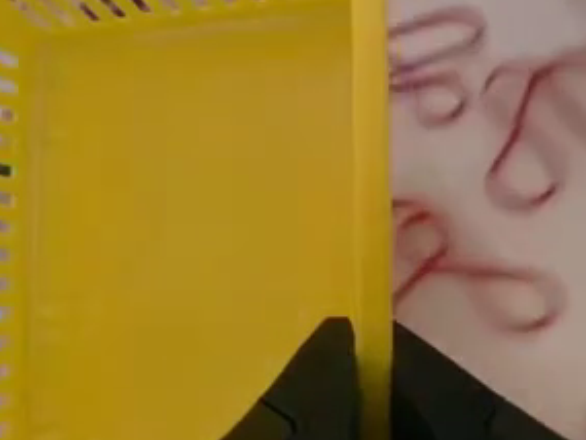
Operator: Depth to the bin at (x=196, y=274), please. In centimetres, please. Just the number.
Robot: 16.0
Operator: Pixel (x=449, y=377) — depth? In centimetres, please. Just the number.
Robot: 8.1
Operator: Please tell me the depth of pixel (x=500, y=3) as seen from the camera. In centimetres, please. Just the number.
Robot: 30.6
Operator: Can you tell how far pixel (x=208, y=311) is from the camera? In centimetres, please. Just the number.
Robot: 15.8
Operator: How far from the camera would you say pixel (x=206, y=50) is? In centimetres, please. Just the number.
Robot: 16.9
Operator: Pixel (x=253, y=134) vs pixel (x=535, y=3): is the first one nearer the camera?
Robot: Yes
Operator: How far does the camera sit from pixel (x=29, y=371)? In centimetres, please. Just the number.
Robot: 16.9
